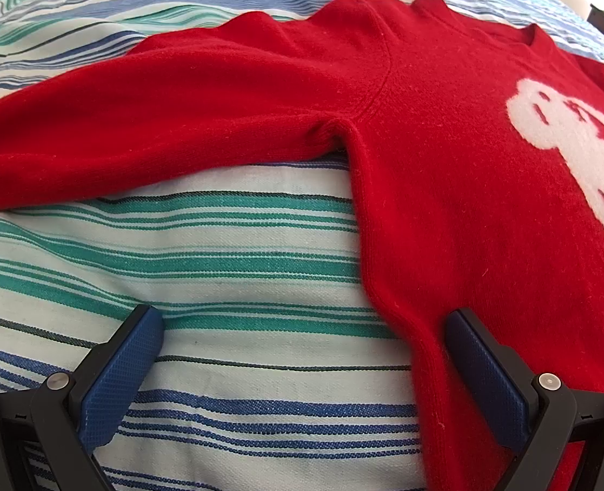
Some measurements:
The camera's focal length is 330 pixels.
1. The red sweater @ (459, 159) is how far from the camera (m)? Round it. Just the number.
0.12
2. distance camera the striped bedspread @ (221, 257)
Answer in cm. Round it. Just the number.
9
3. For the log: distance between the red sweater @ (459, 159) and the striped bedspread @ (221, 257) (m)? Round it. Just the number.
0.09
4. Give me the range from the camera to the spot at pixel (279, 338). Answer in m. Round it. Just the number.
0.08
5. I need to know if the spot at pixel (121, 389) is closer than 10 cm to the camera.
Yes
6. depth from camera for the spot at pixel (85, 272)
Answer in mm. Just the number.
87
